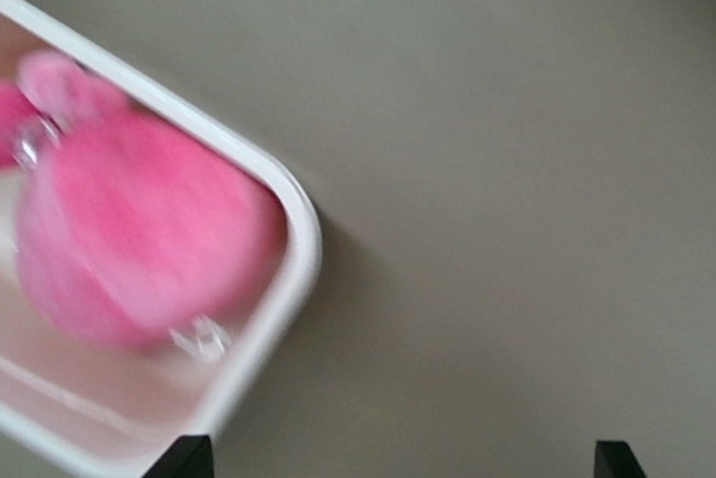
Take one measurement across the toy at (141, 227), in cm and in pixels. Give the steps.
Real size: about 19.3 cm
Endpoints: (52, 51), (190, 324)
Size in the image = sqrt((190 - 52)^2 + (324 - 51)^2) = 306 px
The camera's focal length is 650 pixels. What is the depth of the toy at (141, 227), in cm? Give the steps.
Distance = focal length * real size / size in the image = 650 * 19.3 / 306 = 41.0 cm
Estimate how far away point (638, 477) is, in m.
0.13
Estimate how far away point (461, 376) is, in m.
0.55
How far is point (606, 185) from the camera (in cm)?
54.5
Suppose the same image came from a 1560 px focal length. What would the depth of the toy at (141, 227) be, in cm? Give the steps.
Distance = focal length * real size / size in the image = 1560 * 19.3 / 306 = 98.4 cm
